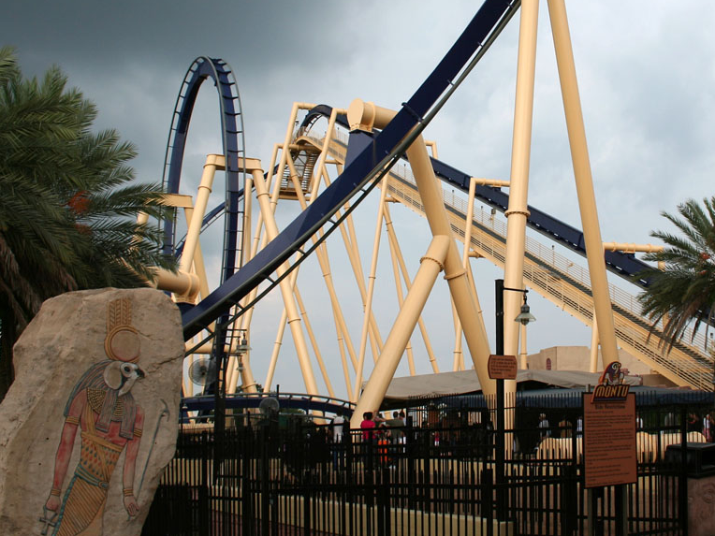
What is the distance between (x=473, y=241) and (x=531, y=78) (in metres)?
20.6

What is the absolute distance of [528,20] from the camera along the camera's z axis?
16227 millimetres

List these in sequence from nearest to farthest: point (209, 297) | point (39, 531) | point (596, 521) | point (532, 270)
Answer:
point (39, 531) → point (596, 521) → point (209, 297) → point (532, 270)

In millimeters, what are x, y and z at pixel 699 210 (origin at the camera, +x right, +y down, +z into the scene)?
(8837, -1471, 23616)

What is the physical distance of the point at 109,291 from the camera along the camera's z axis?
8737 millimetres

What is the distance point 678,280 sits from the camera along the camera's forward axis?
2362cm

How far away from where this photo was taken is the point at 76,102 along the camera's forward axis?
1481 centimetres

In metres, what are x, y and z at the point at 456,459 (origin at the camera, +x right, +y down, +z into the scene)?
(1.08, 2.08, 10.15)

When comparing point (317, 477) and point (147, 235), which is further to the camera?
point (147, 235)

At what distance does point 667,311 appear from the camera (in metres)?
24.9

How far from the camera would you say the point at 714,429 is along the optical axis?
15134 millimetres

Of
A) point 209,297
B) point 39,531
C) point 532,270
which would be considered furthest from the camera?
point 532,270

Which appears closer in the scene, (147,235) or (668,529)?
(668,529)

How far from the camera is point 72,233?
45.6 feet

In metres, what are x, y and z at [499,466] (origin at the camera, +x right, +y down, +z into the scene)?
(1.31, 1.83, 8.63)

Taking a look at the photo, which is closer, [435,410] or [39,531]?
[39,531]

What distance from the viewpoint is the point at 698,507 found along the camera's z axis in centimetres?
1045

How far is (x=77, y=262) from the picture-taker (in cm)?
1426

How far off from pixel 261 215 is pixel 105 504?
26.1 meters

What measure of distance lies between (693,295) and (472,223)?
40.2 feet

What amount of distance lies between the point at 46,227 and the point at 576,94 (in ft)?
30.4

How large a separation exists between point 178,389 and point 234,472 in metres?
1.39

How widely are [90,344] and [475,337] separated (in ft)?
37.1
